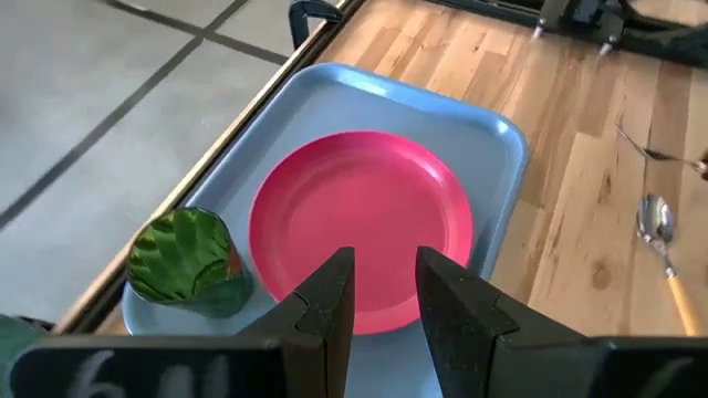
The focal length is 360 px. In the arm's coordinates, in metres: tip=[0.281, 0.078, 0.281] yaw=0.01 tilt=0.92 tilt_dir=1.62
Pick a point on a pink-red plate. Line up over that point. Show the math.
Pink-red plate: at (362, 192)
Going straight down, the gripper lands at: (383, 379)
Gap right in the picture ~ -0.020 m
Gap up in the picture ~ 0.212 m
Picture right, in the arm's axes = (cos(yaw), sin(yaw)) = (cos(0.01), sin(0.01)) = (1.000, 0.010)
Picture up, in the arm's axes = (-sin(yaw), cos(yaw)) = (-0.010, 1.000)
Move = gap right * picture right + gap up * picture up = -0.020 * (1.000, 0.010) + 0.212 * (-0.010, 1.000) = (-0.022, 0.212) m
Goal = tip + move = (0.281, 0.078) + (-0.022, 0.212) = (0.259, 0.290) m
Distance to move = sqrt((-0.022)**2 + 0.212**2) = 0.213 m
Lined up already (within 0.02 m)? 0.213 >= 0.02, so no
